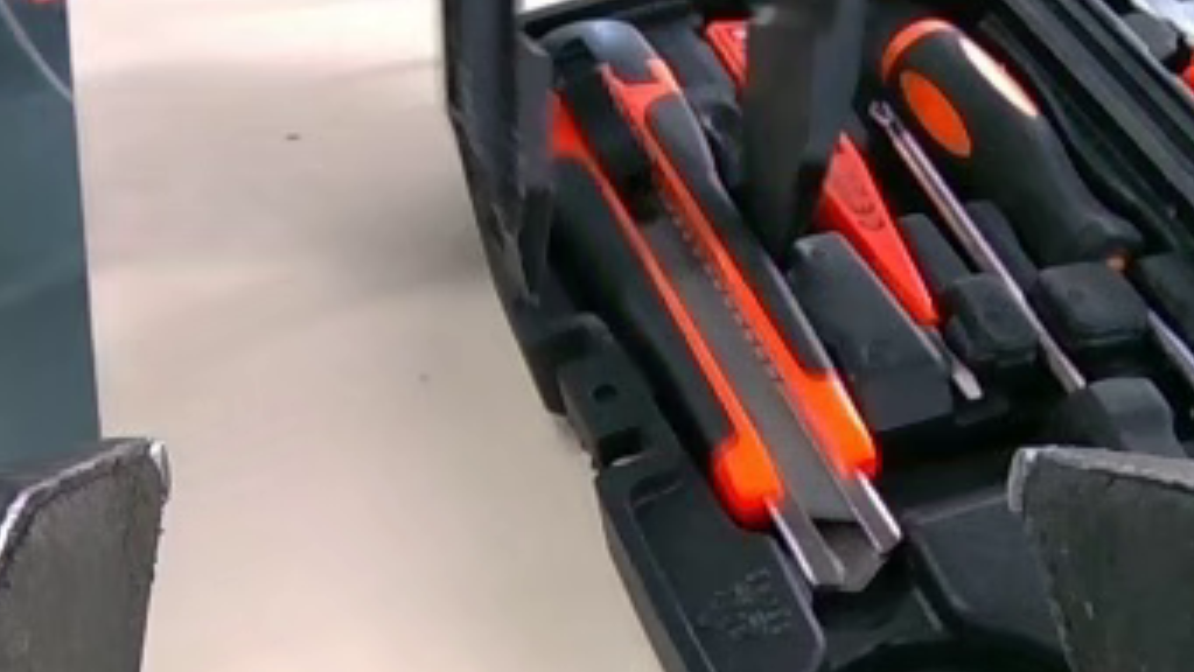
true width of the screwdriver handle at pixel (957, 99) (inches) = 0.7
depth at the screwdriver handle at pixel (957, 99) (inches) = 9.7
